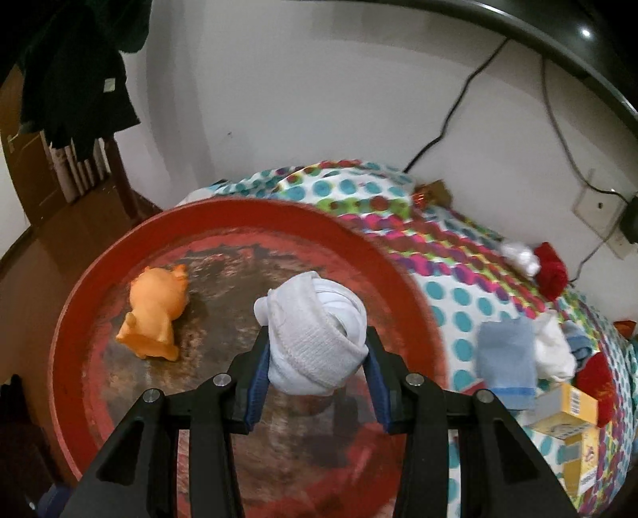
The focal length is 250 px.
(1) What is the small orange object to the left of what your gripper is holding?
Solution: a toy animal
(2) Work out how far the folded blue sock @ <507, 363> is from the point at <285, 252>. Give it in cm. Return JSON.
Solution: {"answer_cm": 24.2}
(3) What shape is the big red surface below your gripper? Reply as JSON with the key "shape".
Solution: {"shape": "round"}
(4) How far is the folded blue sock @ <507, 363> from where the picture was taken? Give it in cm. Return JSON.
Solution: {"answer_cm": 15.3}
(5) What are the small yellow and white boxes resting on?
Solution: the polka-dot fabric
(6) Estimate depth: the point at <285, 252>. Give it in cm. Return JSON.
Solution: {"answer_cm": 25.6}
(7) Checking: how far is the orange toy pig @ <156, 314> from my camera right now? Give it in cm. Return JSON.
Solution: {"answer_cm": 14.8}
